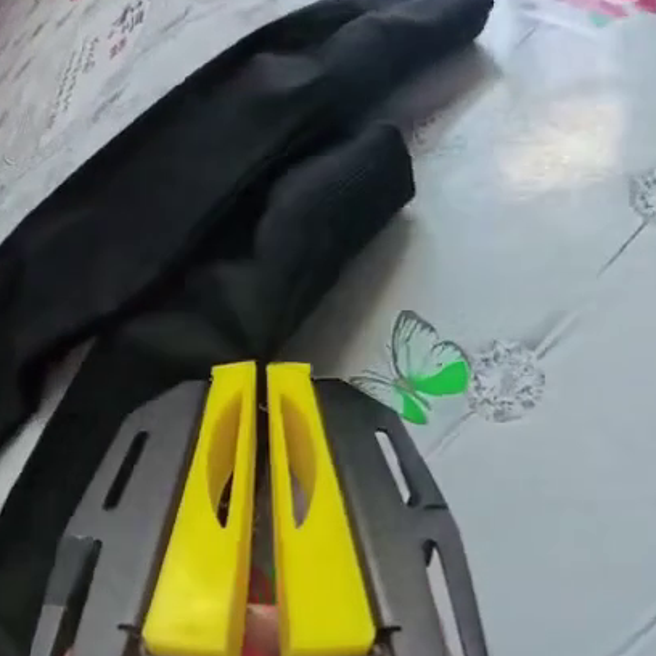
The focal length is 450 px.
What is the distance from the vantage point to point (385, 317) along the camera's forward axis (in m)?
0.237

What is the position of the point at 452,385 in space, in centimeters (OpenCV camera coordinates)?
(6.0, 2.6, 21.3)

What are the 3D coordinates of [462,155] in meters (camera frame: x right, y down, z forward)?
(0.079, -0.099, 0.250)

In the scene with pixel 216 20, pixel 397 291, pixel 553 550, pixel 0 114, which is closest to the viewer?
pixel 553 550

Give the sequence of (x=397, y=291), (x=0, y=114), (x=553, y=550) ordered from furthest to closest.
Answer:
(x=0, y=114) → (x=397, y=291) → (x=553, y=550)

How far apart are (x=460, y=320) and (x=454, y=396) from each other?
0.037m

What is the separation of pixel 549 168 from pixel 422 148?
0.244ft

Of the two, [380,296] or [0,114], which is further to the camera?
[0,114]

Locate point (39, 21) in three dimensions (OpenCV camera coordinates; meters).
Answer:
(-0.610, -0.728, 0.767)

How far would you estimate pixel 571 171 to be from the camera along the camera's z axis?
22.2cm

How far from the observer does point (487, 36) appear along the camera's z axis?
27.0cm

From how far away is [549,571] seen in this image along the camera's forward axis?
16.9cm

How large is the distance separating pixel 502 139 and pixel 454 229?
0.065m

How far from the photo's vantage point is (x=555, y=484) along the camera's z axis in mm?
181

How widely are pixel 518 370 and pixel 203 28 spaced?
1.469 feet

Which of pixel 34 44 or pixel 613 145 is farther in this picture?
pixel 34 44

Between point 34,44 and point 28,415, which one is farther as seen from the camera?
point 34,44

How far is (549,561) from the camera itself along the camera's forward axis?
0.171 m

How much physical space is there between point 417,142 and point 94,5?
0.729 m

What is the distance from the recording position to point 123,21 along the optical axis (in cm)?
52.4

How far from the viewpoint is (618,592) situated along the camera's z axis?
0.154 m

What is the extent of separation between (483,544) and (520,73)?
267mm

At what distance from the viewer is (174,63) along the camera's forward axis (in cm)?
41.1
